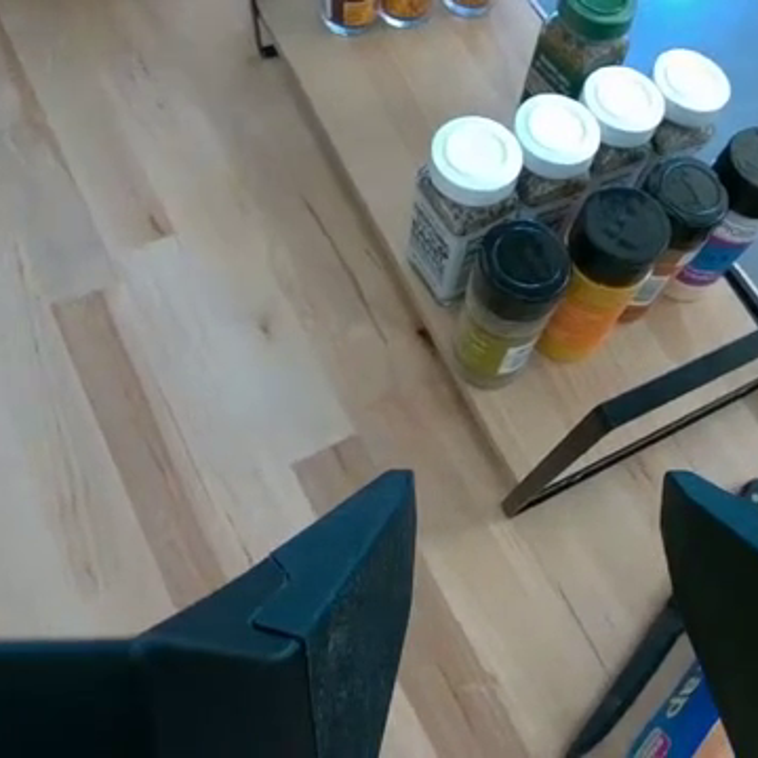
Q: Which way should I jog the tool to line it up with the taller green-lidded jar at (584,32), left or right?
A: right
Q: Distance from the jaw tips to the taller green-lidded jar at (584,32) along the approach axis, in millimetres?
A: 337 mm
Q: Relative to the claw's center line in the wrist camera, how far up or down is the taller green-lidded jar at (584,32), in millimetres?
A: 106 mm up
